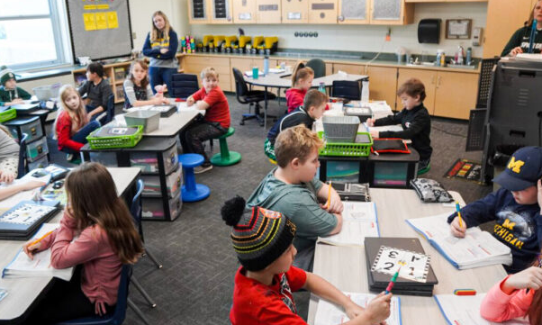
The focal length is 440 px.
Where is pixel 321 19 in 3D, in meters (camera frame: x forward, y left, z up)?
(7.47, -0.86, 2.43)

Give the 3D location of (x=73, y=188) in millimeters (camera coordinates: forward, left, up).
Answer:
(1996, 901, -119)

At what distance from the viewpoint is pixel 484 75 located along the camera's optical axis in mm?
4059

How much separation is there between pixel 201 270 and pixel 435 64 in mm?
5164

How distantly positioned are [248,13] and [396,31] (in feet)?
8.96

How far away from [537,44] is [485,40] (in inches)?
59.3

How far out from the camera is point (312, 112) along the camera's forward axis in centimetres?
356

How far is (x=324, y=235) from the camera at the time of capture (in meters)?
2.09

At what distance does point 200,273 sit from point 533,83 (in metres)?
2.99

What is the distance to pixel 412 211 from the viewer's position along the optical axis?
2341mm

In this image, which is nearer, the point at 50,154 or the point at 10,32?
the point at 50,154

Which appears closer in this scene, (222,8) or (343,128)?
(343,128)

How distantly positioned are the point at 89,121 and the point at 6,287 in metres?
2.76

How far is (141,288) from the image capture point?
2814mm

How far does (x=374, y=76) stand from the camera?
277 inches

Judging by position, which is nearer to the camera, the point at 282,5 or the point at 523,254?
the point at 523,254

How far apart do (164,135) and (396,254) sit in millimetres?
2523

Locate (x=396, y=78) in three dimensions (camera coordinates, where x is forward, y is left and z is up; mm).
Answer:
(6844, -1940, 1296)

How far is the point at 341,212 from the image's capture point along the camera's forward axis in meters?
2.28

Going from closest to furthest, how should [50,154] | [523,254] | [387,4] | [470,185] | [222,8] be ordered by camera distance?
[523,254], [470,185], [50,154], [387,4], [222,8]

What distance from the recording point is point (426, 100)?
6.67 m

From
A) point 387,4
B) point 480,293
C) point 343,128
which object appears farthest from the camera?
point 387,4

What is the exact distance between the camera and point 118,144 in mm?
3625
